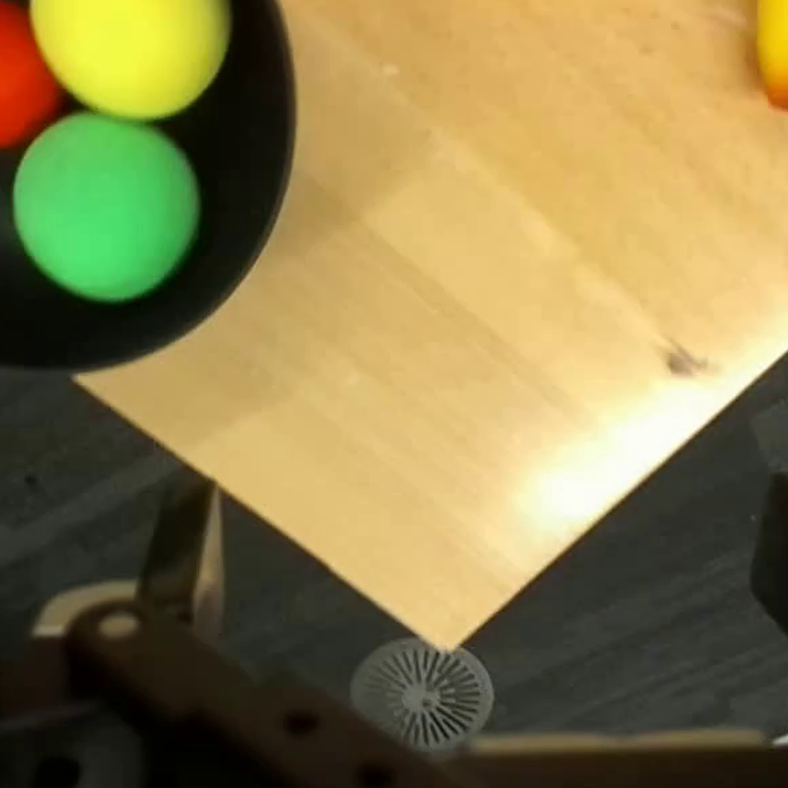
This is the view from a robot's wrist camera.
Splitting the photo down the middle, which half would be wrong to throw away if the green ball @ [104, 206] is needed, right or left?
left
Drag the yellow ball @ [132, 50] horizontally toward the nearest side edge of the frame. Which of its sides is at the front, right or left?
left
